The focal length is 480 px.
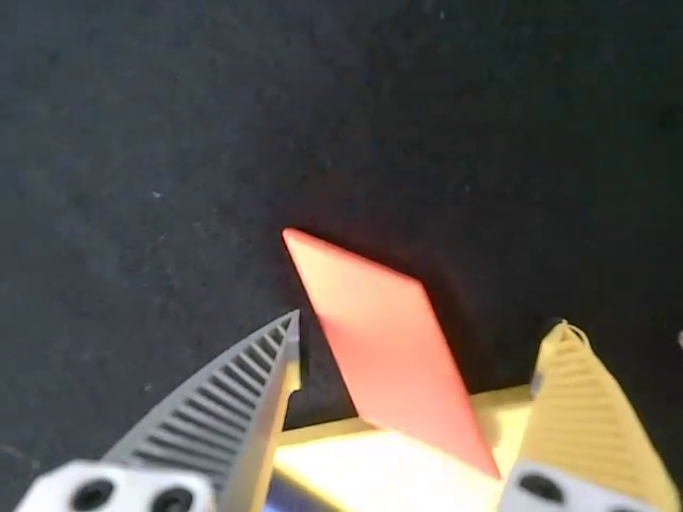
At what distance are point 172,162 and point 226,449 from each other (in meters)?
0.065

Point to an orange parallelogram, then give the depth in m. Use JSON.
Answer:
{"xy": [379, 341], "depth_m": 0.110}

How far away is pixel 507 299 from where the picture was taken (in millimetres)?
111

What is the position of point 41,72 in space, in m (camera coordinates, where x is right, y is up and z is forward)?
(-0.066, 0.041, 0.112)

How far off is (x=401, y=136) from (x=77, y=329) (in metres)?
0.098

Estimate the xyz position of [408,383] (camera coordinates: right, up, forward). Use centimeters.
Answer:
(1.8, -3.0, 11.1)

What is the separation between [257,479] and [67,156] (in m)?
0.086

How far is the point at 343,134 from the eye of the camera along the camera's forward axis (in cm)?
10.6

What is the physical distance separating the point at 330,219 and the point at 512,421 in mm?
62

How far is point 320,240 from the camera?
0.113 m

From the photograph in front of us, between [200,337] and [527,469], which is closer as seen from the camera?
[527,469]

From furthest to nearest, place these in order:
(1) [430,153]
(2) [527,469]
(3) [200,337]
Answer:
(3) [200,337] > (1) [430,153] > (2) [527,469]

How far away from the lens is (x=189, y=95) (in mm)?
108

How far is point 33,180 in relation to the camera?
0.120 metres

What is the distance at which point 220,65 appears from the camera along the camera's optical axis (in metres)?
0.105

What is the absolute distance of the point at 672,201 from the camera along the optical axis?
9.9 cm

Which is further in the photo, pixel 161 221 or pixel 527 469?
pixel 161 221

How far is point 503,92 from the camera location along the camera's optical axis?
0.323ft
